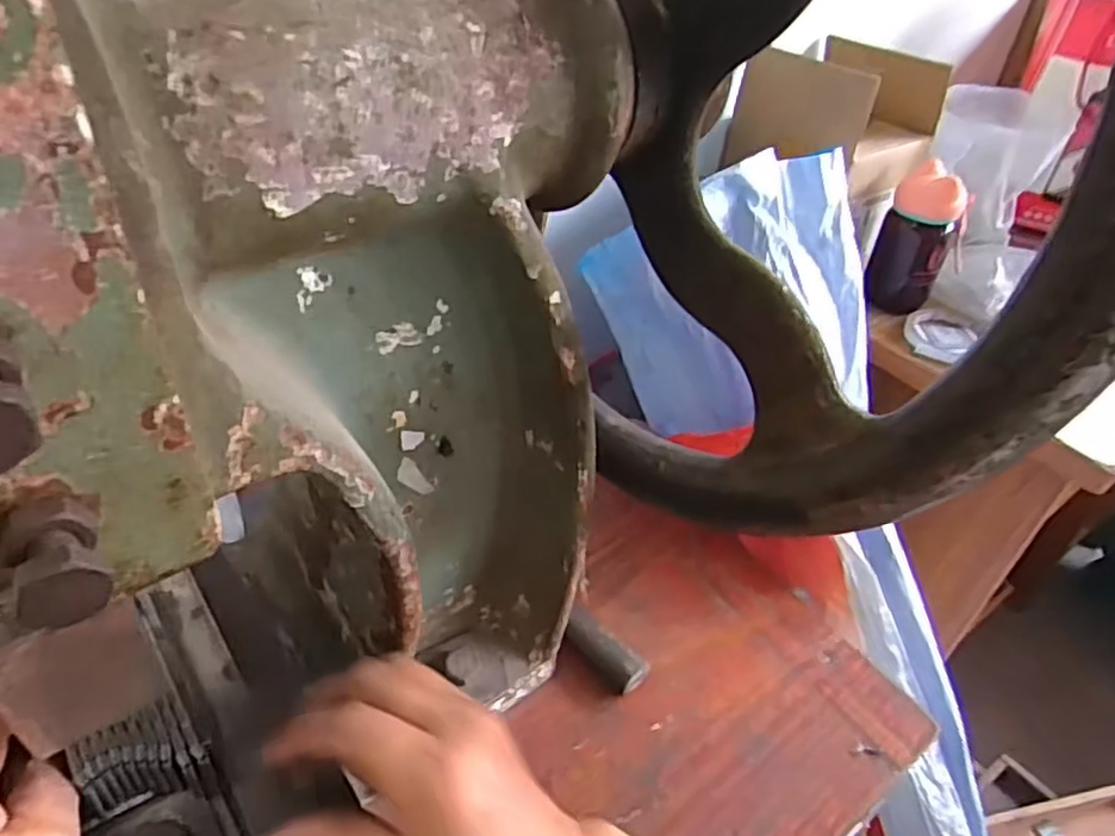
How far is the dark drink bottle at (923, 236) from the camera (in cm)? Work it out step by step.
Edge pixels: (942, 163), (886, 313)
True size ≈ 16.7 cm
Apparent size = √((942 − 886)² + (313 − 163)²) = 160 px
Focal length ≈ 740 px
Distance from the camera = focal length × true size ÷ apparent size = 740 × 16.7 ÷ 160 = 77.2 cm
